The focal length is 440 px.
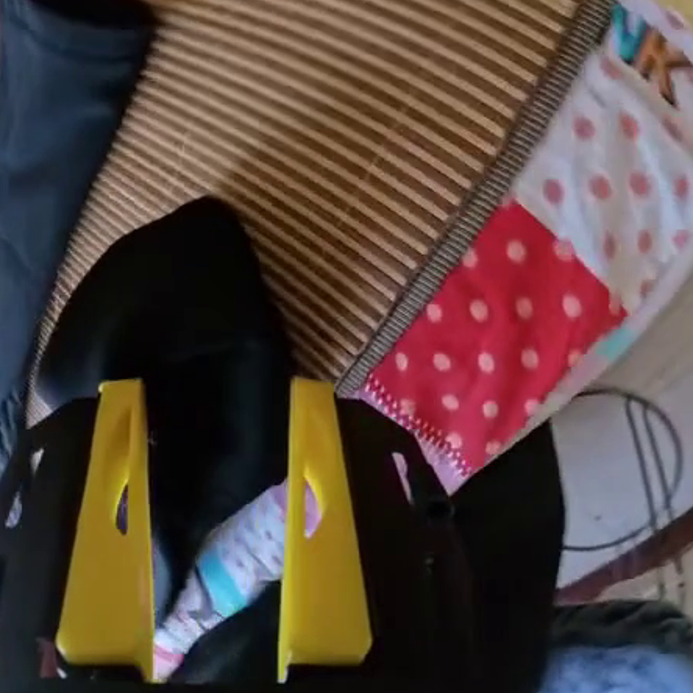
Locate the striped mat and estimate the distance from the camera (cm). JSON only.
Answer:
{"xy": [334, 52], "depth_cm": 14.1}

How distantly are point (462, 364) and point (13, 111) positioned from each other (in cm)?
24.8

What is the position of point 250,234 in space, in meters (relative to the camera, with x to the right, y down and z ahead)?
(-0.038, -0.047, 0.178)

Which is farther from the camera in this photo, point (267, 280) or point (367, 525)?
point (267, 280)

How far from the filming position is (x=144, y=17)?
0.501ft

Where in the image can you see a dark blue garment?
(46,145)

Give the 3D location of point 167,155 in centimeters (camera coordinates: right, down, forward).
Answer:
(-7.5, -8.9, 17.7)

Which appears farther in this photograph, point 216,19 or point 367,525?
point 216,19

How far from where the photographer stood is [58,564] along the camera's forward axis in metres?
0.056

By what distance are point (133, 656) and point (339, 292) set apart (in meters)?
0.143

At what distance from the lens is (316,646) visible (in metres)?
0.058

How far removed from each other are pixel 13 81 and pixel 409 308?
0.220 meters

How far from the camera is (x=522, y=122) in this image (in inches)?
5.17

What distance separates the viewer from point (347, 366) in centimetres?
18.2

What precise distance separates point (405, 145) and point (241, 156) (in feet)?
0.216

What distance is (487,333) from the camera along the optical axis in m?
0.158

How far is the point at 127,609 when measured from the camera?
5.4cm

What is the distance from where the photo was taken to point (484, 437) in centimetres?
17.2
